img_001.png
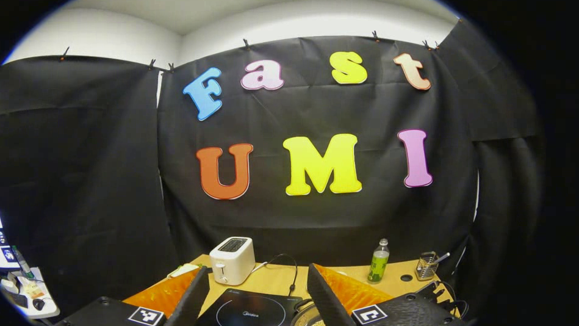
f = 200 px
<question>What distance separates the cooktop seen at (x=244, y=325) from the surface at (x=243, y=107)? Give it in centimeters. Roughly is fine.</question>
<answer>Just about 107 cm.</answer>
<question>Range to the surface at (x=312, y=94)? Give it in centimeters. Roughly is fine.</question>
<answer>Roughly 94 cm.</answer>
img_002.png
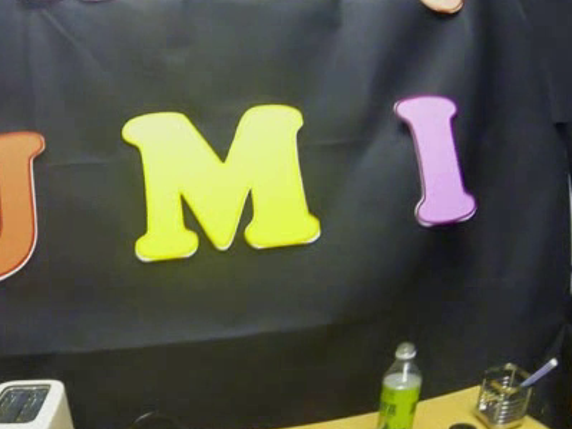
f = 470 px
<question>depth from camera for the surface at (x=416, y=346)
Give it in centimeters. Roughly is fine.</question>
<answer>About 94 cm from the camera.</answer>
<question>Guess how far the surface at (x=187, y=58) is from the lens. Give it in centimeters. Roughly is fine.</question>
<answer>I'd say 85 cm.</answer>
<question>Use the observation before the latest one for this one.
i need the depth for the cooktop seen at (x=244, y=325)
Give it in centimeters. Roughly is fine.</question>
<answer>Around 33 cm.</answer>
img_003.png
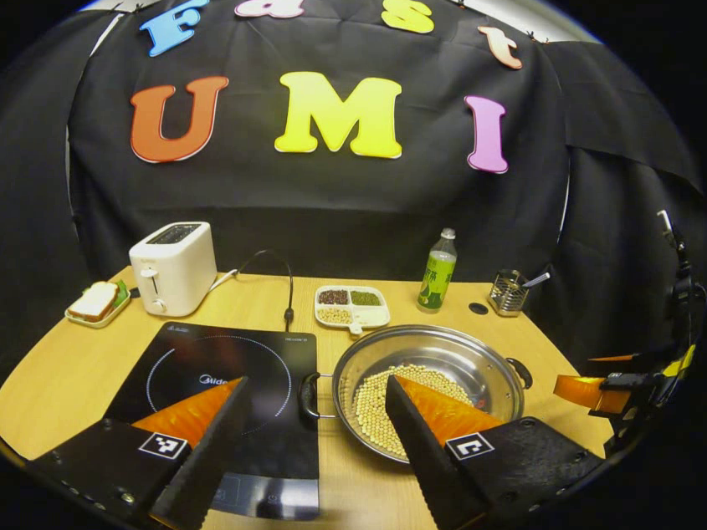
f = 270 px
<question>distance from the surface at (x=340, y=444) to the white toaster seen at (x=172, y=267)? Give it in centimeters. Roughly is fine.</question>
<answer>My estimate is 44 cm.</answer>
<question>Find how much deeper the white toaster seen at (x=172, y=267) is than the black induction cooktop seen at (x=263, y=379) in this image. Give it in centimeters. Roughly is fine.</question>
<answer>Depth difference is 10 cm.</answer>
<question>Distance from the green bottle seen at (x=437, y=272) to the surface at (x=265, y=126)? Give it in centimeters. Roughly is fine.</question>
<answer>Best guess: 61 cm.</answer>
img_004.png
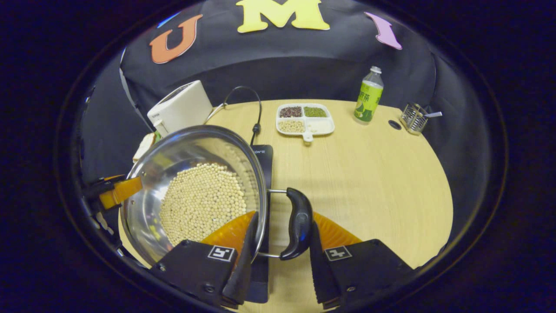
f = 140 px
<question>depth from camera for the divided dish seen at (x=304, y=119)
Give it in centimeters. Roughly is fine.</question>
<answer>Depth: 37 cm.</answer>
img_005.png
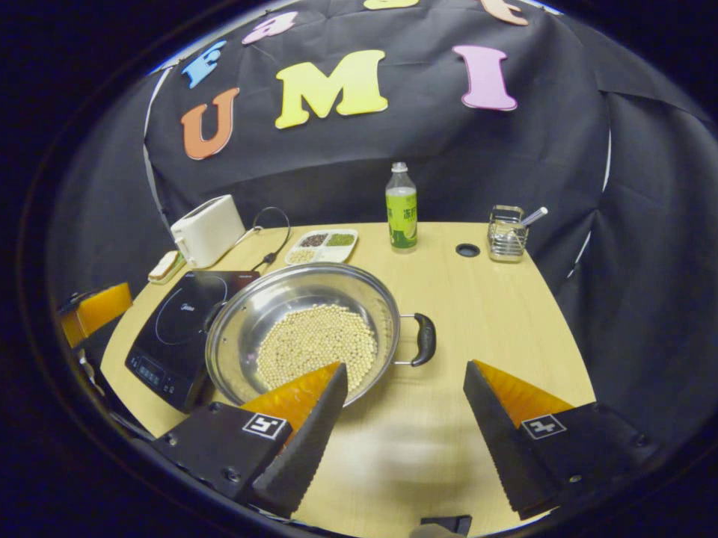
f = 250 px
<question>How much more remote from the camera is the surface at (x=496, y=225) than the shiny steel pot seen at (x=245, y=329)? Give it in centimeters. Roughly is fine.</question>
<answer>The surface at (x=496, y=225) is 5 cm farther back.</answer>
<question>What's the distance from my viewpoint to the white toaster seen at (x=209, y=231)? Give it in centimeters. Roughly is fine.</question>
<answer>58 cm or so.</answer>
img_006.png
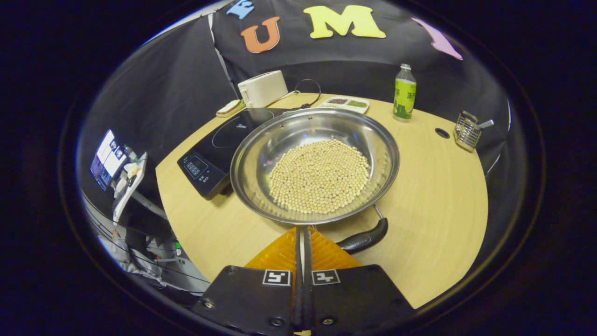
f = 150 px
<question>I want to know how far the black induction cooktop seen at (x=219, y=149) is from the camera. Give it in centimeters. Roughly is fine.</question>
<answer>Somewhere near 34 cm.</answer>
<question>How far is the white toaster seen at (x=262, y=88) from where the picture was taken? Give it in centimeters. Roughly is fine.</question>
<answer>52 cm, roughly.</answer>
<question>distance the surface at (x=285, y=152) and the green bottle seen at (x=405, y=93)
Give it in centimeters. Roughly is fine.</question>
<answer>roughly 38 cm</answer>
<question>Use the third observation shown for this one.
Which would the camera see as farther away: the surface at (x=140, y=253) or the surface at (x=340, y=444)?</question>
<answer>The more distant is the surface at (x=140, y=253).</answer>
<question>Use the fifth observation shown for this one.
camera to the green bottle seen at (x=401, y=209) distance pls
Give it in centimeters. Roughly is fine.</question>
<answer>Its depth is about 46 cm.</answer>
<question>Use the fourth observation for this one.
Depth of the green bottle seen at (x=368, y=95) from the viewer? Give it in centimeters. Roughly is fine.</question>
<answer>Around 29 cm.</answer>
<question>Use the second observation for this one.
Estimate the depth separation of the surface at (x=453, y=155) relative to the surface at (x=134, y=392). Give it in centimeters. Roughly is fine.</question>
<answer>About 23 cm further away.</answer>
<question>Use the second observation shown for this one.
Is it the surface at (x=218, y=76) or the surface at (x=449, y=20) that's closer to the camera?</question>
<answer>The surface at (x=218, y=76), it seems.</answer>
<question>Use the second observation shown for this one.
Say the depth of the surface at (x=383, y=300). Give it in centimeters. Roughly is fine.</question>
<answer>Around 92 cm.</answer>
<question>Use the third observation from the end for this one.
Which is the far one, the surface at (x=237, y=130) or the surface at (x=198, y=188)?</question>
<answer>Looks like the surface at (x=237, y=130).</answer>
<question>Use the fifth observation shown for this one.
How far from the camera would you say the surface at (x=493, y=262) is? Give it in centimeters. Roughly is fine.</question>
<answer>Maybe 45 cm.</answer>
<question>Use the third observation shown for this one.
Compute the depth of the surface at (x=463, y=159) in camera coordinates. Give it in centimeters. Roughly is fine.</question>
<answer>Somewhere near 73 cm.</answer>
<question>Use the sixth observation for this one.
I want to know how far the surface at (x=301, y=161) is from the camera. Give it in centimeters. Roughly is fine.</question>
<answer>About 29 cm from the camera.</answer>
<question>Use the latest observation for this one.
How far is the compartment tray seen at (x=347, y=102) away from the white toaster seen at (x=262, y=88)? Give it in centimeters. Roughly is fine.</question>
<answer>Roughly 35 cm in a straight line.</answer>
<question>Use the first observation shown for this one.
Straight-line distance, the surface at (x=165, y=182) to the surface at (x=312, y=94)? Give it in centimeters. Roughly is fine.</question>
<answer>It comes to 102 cm.</answer>
